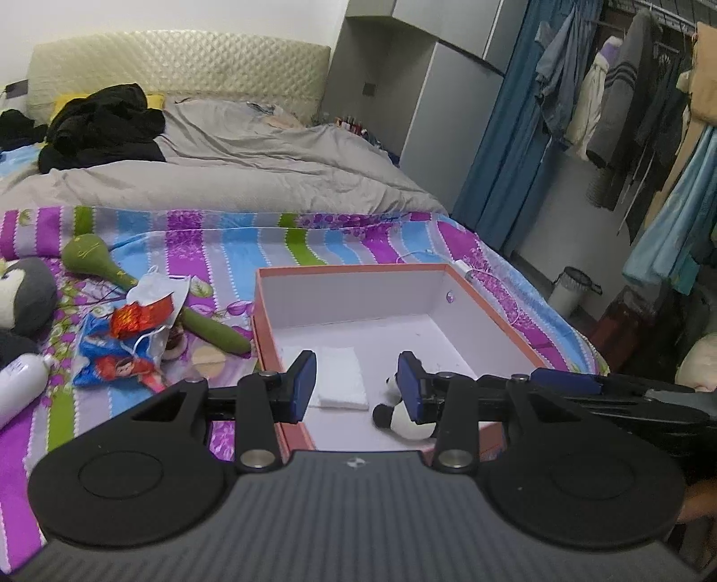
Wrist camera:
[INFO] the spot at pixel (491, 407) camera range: 0.09 m
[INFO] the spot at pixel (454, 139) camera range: 2.13 m
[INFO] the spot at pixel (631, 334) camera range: 1.25 m
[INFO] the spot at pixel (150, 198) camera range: 0.61 m
